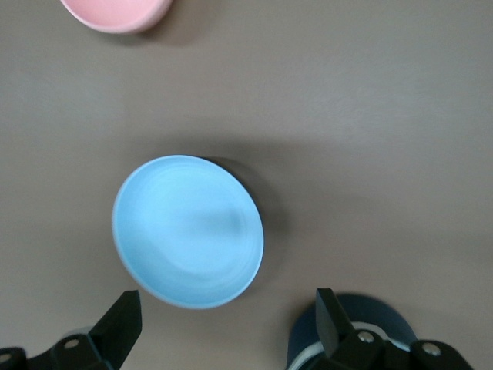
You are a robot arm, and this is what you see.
Along the gripper's axis, how far is the blue plate at pixel (189, 234) ahead of the jaws? Roughly is fine.
9 inches
Which direction, left or right, aligns the end effector with the blue plate at pixel (189, 234)?
left
